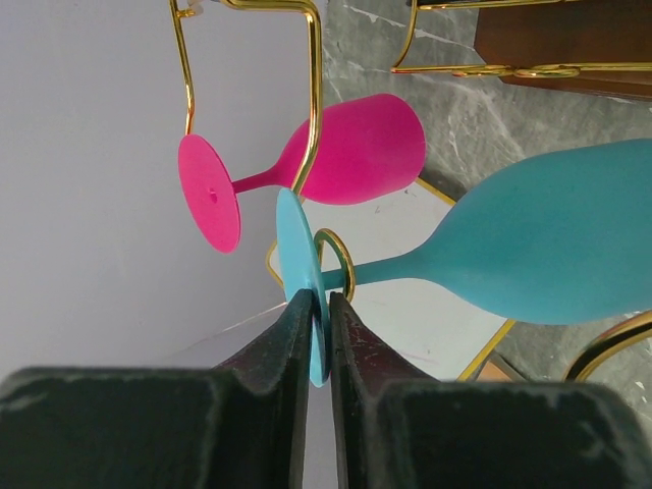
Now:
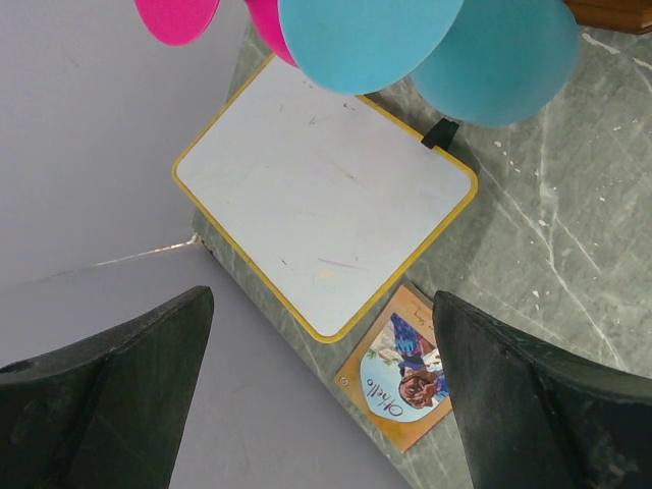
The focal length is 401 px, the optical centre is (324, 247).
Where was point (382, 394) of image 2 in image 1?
hidden
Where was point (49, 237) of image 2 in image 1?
[186, 317]
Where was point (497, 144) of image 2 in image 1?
hidden
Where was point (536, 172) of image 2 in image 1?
hidden
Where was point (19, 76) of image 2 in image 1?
[145, 212]
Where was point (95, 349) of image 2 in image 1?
on the gripper
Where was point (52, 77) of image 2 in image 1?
[167, 205]
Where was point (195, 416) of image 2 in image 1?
[312, 471]
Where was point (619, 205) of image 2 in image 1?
out of view
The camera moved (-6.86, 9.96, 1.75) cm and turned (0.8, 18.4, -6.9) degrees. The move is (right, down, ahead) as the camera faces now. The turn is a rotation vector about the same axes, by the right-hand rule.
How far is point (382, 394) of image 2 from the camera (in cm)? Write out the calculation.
Same point in image 1: hidden, so can't triangulate
Depth ≈ 50.9 cm
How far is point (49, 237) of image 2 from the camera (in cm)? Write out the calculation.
Same point in image 1: (186, 317)
Lens distortion: small
Corrected for the turn = (186, 317) rotated by (-0.8, -18.4, 6.9) degrees = (7, 308)
Shift in y = 308 − 237 = 71 px
Pixels from centre = 308 − 247 = 61 px
Depth = (focal length × move down − pixels from centre × move ahead) ÷ shift = (401 × 9.96 − 61 × 1.75) ÷ 71 = (3993.96 − 106.75) ÷ 71 = 3887.21 ÷ 71 = 54.7 cm
